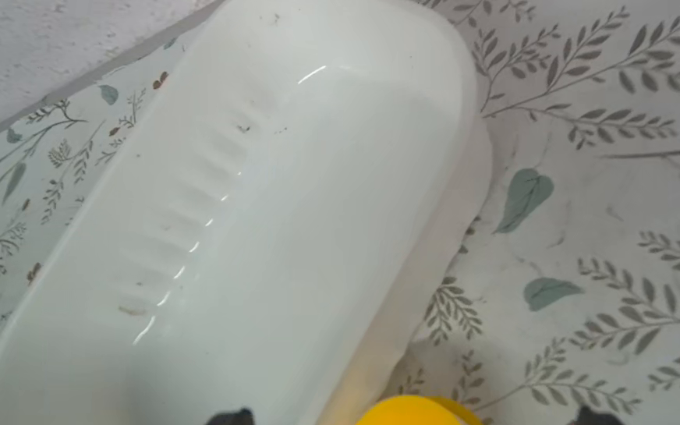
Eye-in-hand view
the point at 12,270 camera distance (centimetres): 41.3
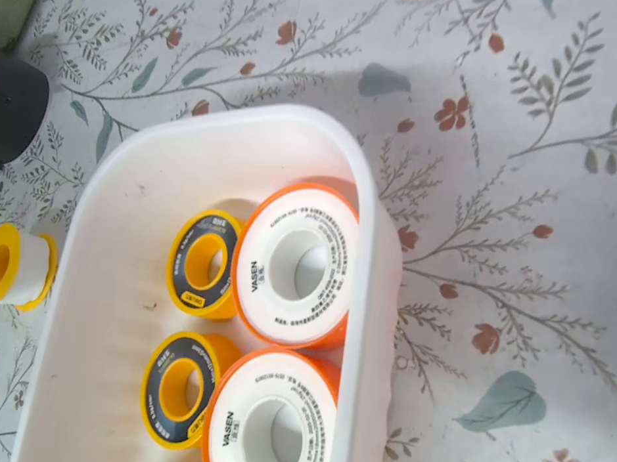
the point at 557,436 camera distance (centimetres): 15.2
